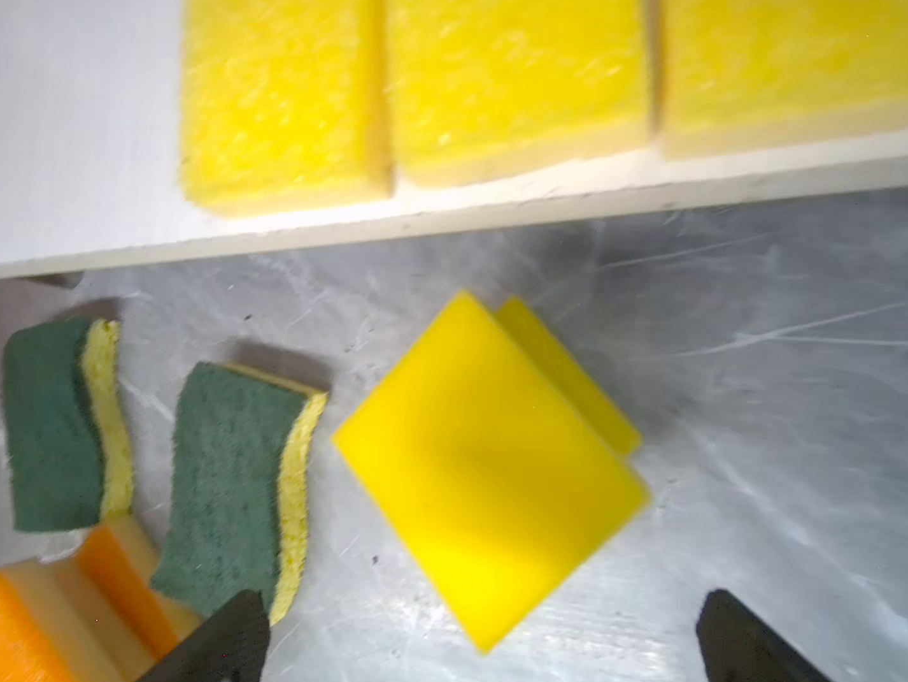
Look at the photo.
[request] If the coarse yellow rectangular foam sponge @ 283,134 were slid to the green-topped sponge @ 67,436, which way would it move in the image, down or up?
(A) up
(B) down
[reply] B
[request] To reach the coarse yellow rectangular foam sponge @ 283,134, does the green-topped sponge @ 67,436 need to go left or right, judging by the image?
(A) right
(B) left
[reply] A
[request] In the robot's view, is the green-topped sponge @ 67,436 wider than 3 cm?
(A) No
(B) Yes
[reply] B
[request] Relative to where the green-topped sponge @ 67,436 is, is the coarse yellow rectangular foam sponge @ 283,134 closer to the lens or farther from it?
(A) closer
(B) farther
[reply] A
